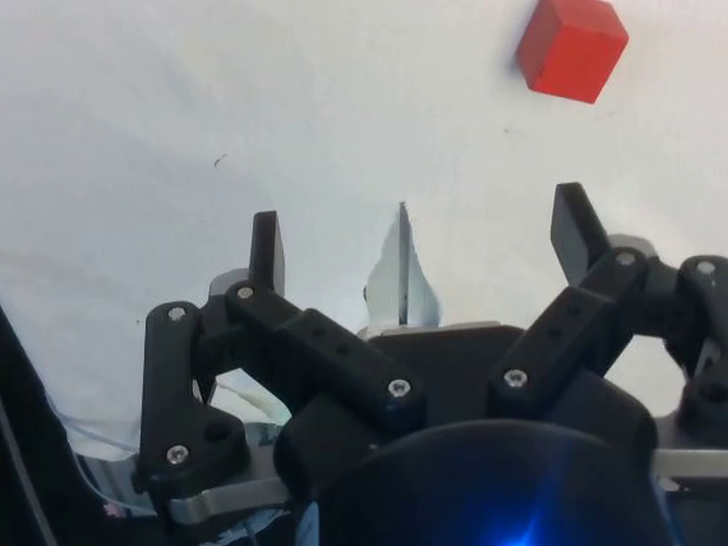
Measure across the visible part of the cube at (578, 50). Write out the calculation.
Real size ≈ 6.7 cm
Opposite edges: (527, 27), (615, 67)
Size in pixels = √((615 - 527)² + (67 - 27)²) = 97 px
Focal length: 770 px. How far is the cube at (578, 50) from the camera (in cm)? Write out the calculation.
Depth = focal length × real size / size in pixels = 770 × 6.7 / 97 = 53.2 cm
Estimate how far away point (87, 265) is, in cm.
70.6
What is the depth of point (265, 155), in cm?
61.9
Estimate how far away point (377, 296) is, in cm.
73.6
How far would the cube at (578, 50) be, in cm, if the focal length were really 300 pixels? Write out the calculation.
Depth = focal length × real size / size in pixels = 300 × 6.7 / 97 = 20.7 cm
